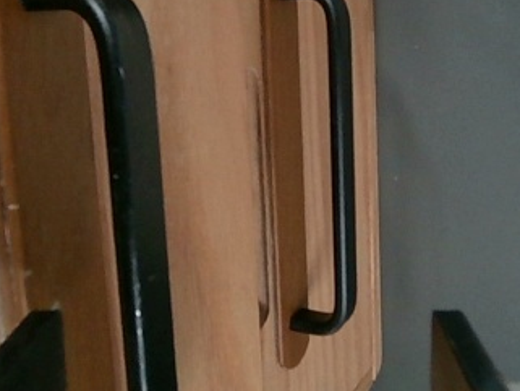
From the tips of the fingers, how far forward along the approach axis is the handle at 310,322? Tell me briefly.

About 143mm along the axis.

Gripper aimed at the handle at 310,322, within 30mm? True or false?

false

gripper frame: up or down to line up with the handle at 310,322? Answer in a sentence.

Move down.

